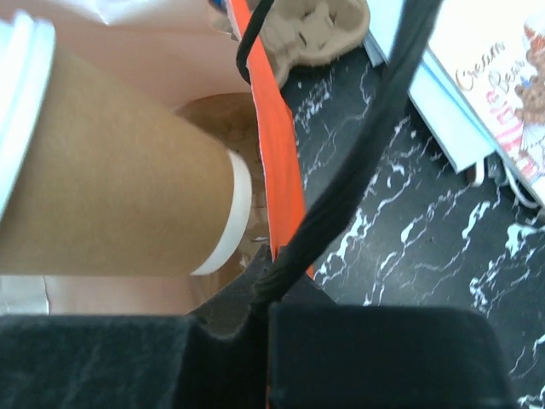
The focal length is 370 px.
### Camera-to-spot at (x=313, y=132) range? Give it in mm. Return JSON.
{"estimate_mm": 462}

### Distance of the spot at (x=534, y=86) from the lens? Give it in mm. Return JSON.
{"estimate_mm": 404}

### Identify the one closer to the camera: the spot at (x=102, y=207) or the spot at (x=500, y=270). Return JSON.
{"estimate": "spot at (x=102, y=207)"}

### For this image, determine the depth of the spot at (x=250, y=292). Give it in mm. Return JSON.
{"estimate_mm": 93}

### Check if the spot at (x=207, y=169) is closer to camera than the spot at (x=9, y=246). Return JSON.
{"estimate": false}

### distance the spot at (x=102, y=207) and the spot at (x=313, y=132)
Give it in mm. Return JSON.
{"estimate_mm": 374}

